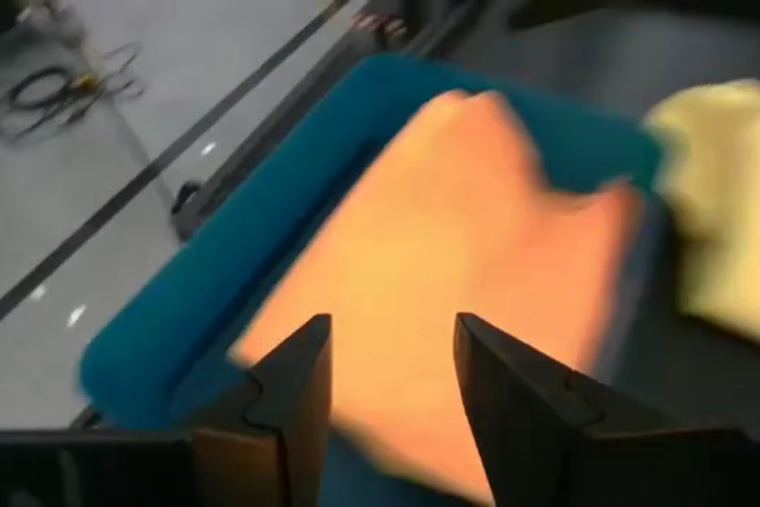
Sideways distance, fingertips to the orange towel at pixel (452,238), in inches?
right 1.5

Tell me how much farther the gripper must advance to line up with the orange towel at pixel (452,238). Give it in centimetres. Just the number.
11.6

